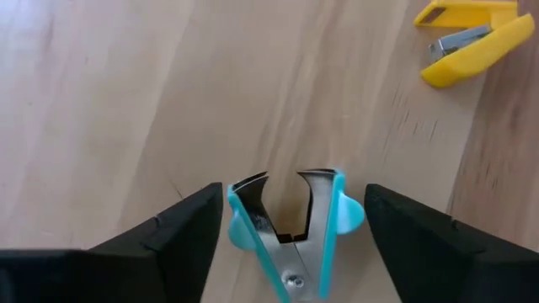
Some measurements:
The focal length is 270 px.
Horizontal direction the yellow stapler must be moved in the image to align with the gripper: left.
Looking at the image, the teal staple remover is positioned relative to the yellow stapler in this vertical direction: down.
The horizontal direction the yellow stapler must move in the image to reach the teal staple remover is left.
